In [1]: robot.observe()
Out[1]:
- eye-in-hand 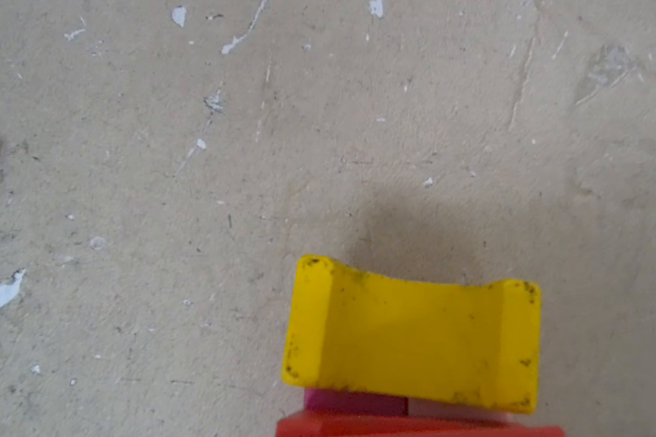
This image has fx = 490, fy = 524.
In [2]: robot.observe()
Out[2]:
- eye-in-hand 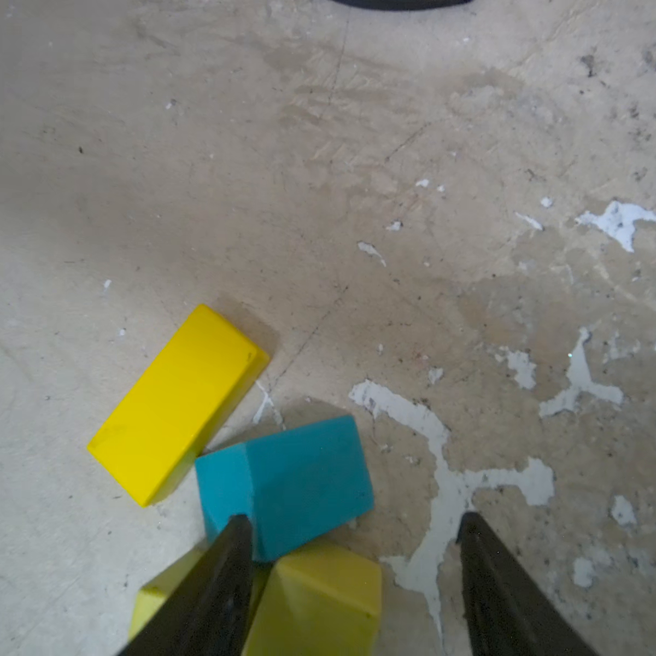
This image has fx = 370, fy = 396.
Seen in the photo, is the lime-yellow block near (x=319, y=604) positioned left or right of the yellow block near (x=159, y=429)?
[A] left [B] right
[B] right
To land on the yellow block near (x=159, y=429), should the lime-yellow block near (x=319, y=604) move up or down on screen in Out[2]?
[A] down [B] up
[B] up
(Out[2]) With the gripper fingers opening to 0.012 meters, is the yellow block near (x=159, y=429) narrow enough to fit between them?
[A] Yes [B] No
[B] No
